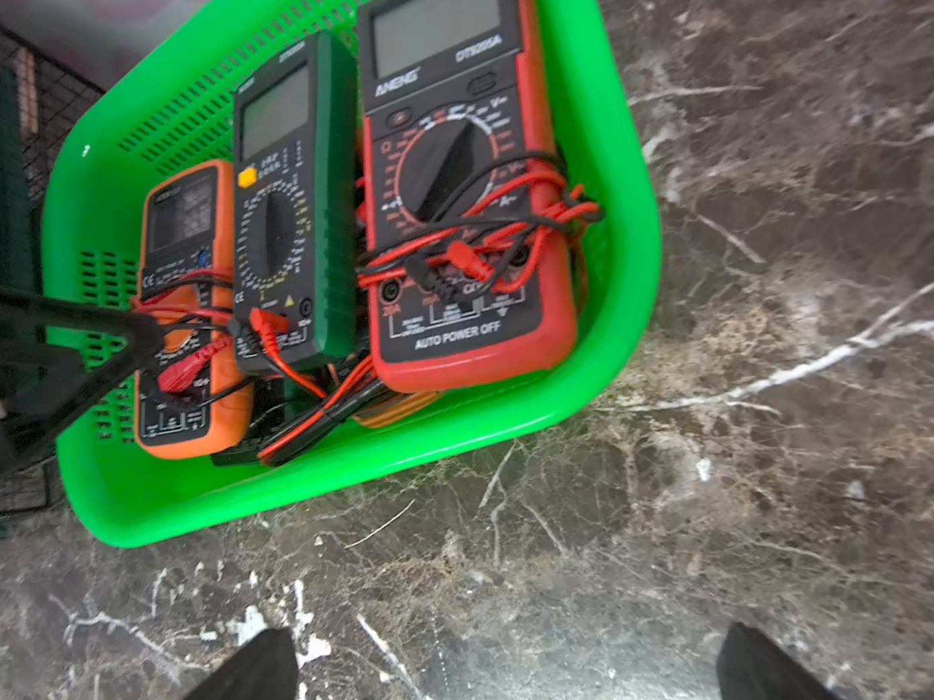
end effector lateral offset to the orange multimeter at (194, 389):
Left 186 mm.
gripper-frame in-plane TCP move to the green basket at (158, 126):
Left 234 mm and up 105 mm.
